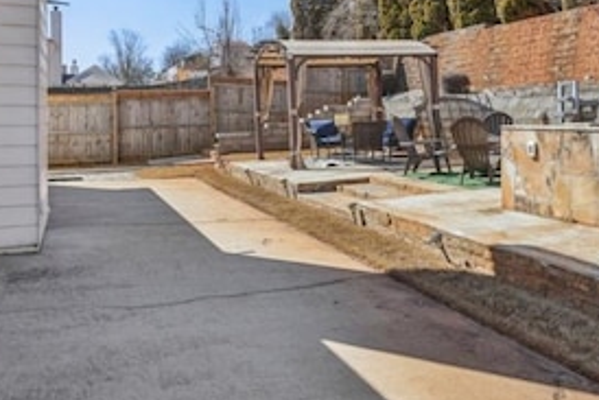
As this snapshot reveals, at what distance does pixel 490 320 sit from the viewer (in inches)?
150

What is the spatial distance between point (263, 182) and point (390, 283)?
234 inches

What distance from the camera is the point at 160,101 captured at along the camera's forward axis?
18093mm

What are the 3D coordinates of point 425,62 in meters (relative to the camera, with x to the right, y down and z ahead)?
(2.23, -2.42, 11.79)

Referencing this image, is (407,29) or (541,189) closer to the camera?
(541,189)

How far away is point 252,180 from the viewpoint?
36.8 feet

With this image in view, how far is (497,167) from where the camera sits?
29.7 feet

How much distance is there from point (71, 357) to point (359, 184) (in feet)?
20.8

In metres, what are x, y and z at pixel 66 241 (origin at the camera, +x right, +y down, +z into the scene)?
(-2.08, 0.35, 6.68)

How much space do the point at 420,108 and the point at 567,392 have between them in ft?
35.0

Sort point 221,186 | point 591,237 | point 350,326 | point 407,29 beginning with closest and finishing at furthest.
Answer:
point 350,326, point 591,237, point 221,186, point 407,29

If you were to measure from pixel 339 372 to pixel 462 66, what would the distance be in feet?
41.9

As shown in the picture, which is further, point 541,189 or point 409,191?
point 409,191

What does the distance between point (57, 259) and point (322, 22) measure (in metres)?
24.5

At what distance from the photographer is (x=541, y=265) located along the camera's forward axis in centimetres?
418

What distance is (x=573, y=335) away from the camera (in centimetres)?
344

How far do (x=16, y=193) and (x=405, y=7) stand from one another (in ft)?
54.6

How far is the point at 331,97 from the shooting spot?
64.2 feet

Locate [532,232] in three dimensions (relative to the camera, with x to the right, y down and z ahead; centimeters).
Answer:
(177, 25, 507)

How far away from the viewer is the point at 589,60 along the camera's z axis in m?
10.9

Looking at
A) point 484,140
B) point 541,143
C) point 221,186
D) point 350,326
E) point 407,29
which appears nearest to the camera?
point 350,326

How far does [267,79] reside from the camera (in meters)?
15.2

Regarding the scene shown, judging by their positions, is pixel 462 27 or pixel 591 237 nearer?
pixel 591 237
